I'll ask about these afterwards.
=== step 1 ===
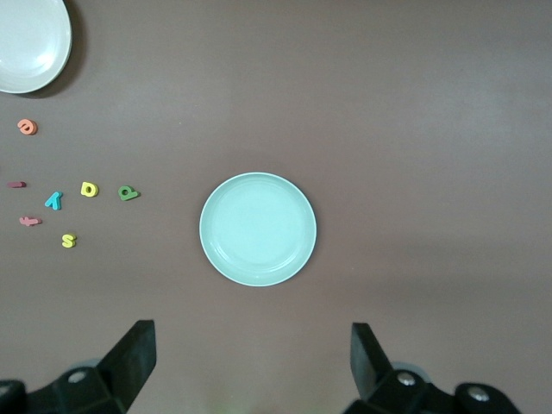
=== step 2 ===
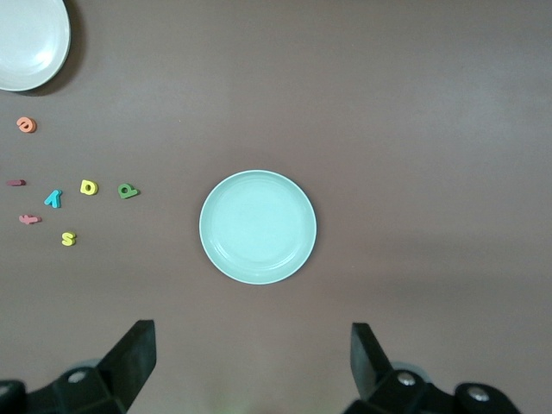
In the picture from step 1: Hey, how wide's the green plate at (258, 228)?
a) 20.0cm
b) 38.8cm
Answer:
a)
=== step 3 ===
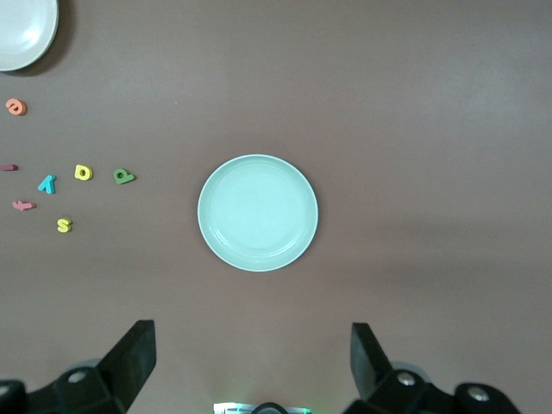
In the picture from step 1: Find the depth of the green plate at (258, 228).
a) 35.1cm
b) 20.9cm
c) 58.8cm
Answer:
c)
